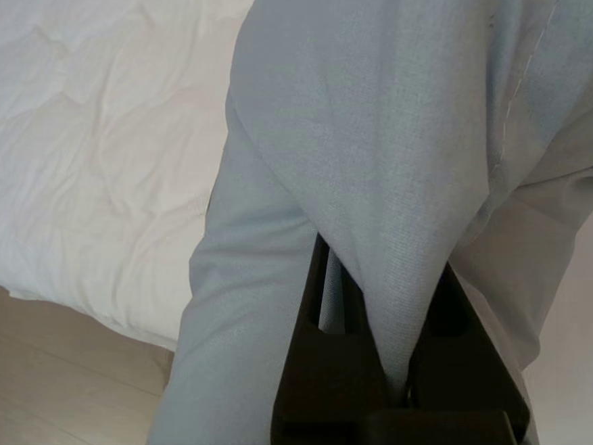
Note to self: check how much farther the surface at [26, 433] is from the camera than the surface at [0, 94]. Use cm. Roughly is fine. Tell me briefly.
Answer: Estimated 56 cm.
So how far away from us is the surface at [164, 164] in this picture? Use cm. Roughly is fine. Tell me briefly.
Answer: 62 cm from the camera.
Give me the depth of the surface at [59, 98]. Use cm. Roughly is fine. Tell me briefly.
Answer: Close to 80 cm.
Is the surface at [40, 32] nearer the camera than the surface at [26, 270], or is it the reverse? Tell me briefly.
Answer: The surface at [26, 270], it seems.
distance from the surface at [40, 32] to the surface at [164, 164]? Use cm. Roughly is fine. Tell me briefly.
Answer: Just about 53 cm.
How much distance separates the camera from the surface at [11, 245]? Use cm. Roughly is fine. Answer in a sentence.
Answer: It's roughly 76 cm from the lens.
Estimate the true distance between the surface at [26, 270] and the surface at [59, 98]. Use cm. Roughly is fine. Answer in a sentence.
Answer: I get 30 cm.
